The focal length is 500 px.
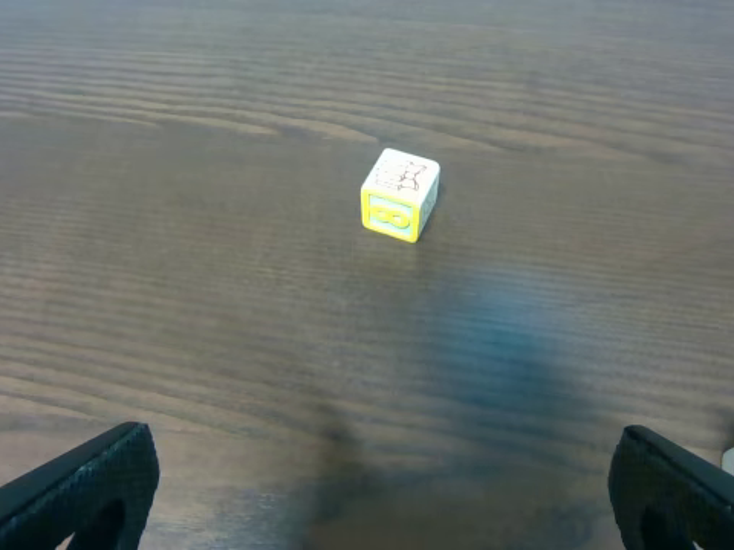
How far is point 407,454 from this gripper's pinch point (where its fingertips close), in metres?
0.11

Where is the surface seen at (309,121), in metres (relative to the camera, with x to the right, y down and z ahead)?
(-0.036, -0.096, 0.312)

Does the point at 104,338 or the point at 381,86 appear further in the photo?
the point at 381,86

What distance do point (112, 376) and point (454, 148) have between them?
0.707 ft

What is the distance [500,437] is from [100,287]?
19.9cm

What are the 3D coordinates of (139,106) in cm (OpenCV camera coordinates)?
(-14.8, -11.0, 32.5)

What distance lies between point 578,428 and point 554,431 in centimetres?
1.0

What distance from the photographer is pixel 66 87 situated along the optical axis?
0.34 meters

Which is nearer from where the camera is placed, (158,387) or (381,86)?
(158,387)

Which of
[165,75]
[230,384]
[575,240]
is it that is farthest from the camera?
[165,75]

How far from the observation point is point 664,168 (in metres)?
0.28

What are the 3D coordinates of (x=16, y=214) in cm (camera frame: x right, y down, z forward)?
(-19.1, -3.3, 27.3)

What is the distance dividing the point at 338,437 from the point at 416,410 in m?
0.03

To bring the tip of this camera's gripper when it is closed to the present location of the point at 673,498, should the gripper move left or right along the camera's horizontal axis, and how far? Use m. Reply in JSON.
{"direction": "right", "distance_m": 0.046}

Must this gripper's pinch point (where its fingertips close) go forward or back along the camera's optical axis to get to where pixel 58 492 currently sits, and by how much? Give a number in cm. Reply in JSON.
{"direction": "back", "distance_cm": 2.5}

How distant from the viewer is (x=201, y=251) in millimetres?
255

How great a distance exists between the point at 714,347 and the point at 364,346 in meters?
0.16

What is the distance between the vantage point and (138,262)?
0.829 feet

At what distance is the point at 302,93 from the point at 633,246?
0.22 m

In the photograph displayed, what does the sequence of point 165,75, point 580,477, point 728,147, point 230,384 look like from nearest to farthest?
1. point 580,477
2. point 230,384
3. point 728,147
4. point 165,75

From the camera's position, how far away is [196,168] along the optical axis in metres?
0.29

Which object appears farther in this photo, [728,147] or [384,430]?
[728,147]

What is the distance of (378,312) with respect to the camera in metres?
0.23

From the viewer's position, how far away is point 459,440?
0.646ft

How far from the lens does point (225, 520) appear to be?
18.4 centimetres

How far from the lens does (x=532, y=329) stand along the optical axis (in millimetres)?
224

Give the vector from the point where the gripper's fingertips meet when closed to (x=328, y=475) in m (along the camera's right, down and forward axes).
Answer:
(-0.017, 0.044, 0.096)
